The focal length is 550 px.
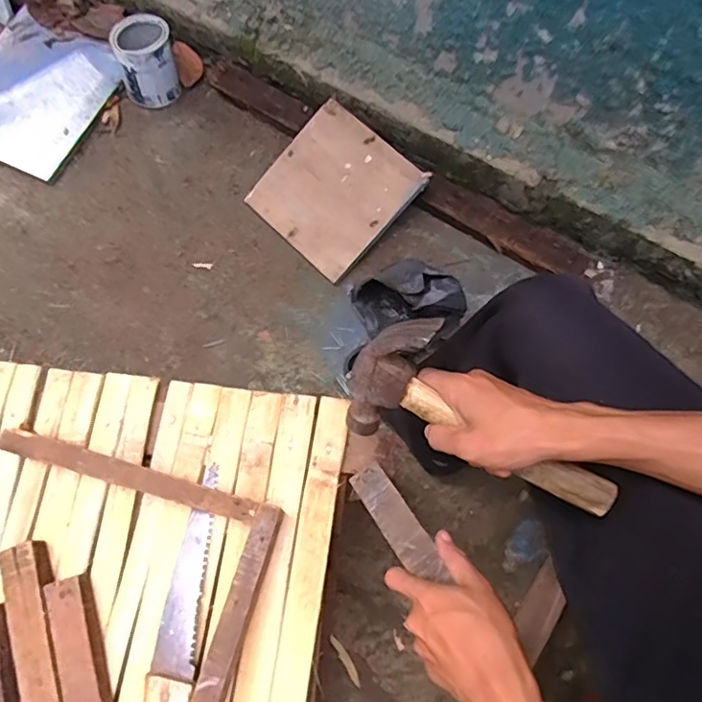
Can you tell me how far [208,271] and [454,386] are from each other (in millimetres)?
703

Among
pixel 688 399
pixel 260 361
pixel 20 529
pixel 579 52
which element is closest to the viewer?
pixel 688 399

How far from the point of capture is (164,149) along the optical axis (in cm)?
108.5

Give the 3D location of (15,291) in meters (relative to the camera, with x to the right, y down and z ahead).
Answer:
(-0.625, -0.112, 1.021)

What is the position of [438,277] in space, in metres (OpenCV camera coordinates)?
(0.132, -0.110, 0.821)

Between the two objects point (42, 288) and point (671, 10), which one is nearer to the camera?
point (671, 10)

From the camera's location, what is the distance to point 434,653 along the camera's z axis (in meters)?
0.41

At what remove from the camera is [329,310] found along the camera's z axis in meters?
0.99

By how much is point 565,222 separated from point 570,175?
82mm

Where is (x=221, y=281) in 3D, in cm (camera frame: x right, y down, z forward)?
(-23.9, -12.8, 100.9)

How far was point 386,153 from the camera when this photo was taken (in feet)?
3.16

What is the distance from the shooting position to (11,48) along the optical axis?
1138 millimetres

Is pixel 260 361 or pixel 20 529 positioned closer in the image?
pixel 20 529

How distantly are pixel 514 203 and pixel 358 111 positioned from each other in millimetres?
333

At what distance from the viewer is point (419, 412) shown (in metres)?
0.44

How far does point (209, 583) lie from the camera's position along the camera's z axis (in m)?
0.50

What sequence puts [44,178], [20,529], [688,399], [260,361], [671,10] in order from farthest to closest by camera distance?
[44,178] → [260,361] → [671,10] → [20,529] → [688,399]

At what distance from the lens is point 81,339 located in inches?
38.94

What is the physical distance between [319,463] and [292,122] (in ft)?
2.55

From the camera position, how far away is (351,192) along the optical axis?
97.7cm

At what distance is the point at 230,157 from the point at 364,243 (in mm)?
338

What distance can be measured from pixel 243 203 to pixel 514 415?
0.79 m

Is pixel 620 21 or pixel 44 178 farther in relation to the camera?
pixel 44 178
